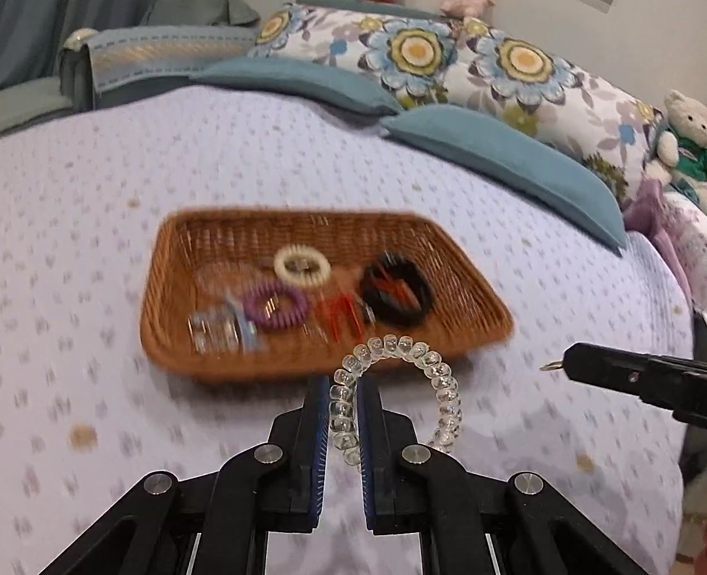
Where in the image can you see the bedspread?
[32, 357]

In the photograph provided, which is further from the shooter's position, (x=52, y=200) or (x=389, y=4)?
(x=389, y=4)

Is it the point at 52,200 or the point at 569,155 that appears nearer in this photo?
the point at 52,200

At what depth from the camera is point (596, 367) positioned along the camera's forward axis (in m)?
0.140

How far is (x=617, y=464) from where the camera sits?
0.795ft

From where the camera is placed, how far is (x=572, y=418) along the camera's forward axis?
0.932 feet

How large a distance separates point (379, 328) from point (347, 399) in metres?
0.198

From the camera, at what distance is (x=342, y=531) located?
0.183 m

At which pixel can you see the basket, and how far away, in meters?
(324, 357), 0.219 meters

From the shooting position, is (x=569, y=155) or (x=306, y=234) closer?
(x=306, y=234)

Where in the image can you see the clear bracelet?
(397, 392)

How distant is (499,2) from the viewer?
909mm

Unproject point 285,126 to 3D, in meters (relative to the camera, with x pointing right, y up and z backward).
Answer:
(-0.154, 0.366, -0.753)

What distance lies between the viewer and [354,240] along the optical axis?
0.383 m

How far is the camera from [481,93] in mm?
853

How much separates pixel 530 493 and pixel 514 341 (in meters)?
0.330

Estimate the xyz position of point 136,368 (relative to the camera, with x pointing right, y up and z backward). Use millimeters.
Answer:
(-162, -61, -231)

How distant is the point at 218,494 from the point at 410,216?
0.367m

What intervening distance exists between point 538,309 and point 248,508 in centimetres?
44.6

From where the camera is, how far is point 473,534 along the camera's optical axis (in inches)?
2.12
